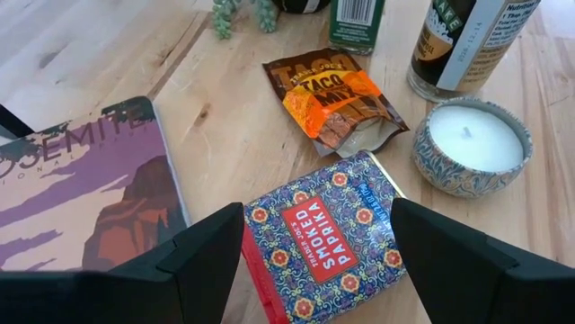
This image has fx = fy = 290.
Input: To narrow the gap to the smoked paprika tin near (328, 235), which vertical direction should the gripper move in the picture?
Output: Down
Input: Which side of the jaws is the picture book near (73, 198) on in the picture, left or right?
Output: Left
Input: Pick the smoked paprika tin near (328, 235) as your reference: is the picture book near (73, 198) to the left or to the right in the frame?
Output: Left
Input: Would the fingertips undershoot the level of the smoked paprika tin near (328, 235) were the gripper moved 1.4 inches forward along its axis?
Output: No
